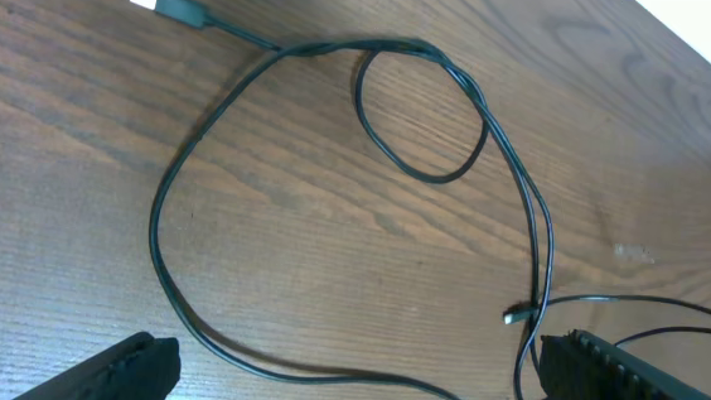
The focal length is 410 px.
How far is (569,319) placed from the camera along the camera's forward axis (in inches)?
15.78

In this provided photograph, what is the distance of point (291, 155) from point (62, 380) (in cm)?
21.9

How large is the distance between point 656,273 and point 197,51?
0.540 m

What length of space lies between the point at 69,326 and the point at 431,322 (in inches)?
9.43

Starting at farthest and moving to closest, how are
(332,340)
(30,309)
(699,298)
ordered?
(699,298), (332,340), (30,309)

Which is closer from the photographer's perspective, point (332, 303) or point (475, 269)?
point (332, 303)

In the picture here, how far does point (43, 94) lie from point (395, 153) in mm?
219

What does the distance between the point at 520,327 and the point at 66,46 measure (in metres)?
0.392

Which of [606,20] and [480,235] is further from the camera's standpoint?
[606,20]

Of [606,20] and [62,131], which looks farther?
[606,20]

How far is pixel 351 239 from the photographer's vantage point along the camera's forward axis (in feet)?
0.965

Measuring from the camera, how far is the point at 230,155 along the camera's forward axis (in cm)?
25.8

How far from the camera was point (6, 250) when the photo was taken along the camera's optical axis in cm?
20.3

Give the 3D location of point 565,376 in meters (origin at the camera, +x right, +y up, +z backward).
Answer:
(0.046, -0.039, -0.088)

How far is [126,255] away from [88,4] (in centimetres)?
13.9

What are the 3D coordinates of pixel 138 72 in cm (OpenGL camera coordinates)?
(-12.4, 7.3, -23.6)

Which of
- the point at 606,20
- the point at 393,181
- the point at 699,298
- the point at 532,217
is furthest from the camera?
the point at 699,298

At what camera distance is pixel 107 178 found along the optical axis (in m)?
0.226

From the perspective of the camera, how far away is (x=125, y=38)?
0.769 feet

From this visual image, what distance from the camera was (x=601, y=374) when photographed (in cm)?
7.6

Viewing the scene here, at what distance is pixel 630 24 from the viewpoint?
48.6cm

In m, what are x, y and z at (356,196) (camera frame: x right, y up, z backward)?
(0.001, 0.003, -0.298)

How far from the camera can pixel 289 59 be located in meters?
0.280
